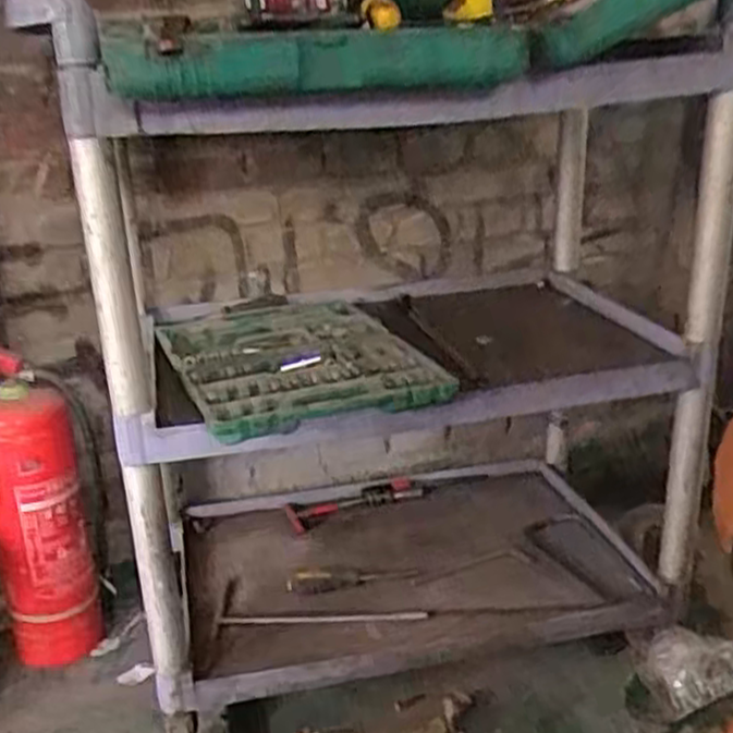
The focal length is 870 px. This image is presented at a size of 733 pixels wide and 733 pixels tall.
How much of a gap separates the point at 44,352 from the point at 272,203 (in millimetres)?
383

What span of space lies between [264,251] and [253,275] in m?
0.039

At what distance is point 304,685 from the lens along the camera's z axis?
40.68 inches

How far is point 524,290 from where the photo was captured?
1.312 m

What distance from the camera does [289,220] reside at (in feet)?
4.160

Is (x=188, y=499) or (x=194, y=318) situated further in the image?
(x=188, y=499)

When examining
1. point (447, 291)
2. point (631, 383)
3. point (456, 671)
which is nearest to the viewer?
point (631, 383)

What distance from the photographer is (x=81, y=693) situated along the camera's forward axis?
1139 mm

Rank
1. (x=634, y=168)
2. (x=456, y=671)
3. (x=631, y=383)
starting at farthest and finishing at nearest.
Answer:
1. (x=634, y=168)
2. (x=456, y=671)
3. (x=631, y=383)

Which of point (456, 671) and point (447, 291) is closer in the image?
point (456, 671)

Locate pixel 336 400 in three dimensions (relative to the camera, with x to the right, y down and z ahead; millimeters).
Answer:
(-31, 34, 876)

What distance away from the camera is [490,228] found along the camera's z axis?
1495 millimetres

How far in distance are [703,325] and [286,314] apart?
504mm

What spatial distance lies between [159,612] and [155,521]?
0.106m

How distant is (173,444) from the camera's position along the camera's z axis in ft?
2.855

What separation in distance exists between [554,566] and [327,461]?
17.07 inches

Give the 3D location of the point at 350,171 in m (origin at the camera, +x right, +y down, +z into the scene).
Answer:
(-0.024, -0.283, 1.270)

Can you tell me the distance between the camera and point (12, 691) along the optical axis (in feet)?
3.770

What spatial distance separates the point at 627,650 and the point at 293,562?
1.596 feet

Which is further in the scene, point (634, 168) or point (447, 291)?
point (634, 168)

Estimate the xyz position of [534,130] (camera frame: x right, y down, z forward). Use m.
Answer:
(0.267, -0.376, 1.402)

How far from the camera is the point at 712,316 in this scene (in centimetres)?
103.0

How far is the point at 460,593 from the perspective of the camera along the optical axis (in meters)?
1.148
